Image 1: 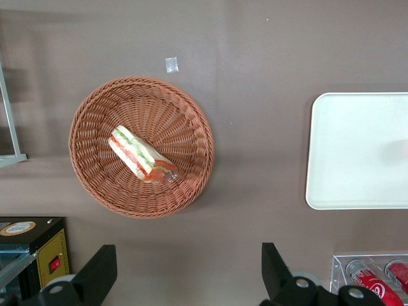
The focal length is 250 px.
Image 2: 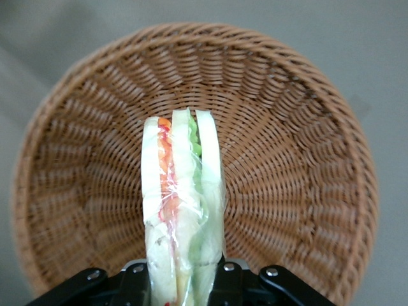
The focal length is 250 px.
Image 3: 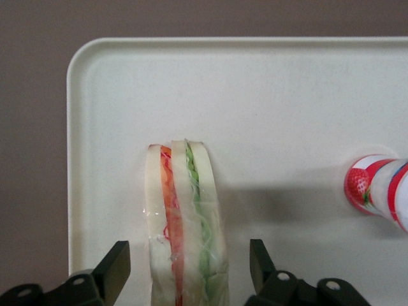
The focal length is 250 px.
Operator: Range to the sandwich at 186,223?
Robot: 15.1 centimetres
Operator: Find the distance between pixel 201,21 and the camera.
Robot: 20.8 centimetres
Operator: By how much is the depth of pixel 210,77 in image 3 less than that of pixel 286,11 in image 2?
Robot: 4.2 centimetres
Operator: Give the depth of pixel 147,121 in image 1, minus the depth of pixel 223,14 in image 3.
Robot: 32.1 centimetres
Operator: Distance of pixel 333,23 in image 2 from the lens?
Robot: 25.1 centimetres
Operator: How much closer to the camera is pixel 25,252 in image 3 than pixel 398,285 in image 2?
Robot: 4.3 centimetres
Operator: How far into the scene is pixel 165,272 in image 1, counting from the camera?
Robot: 61.9 centimetres
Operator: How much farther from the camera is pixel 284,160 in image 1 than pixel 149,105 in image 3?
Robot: 34.9 centimetres
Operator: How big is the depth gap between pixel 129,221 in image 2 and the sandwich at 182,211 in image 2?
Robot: 11.9 centimetres
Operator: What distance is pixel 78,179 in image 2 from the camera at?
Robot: 23.4 centimetres
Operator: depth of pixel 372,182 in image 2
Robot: 19.7 centimetres
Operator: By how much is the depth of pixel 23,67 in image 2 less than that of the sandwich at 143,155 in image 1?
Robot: 21.1 centimetres
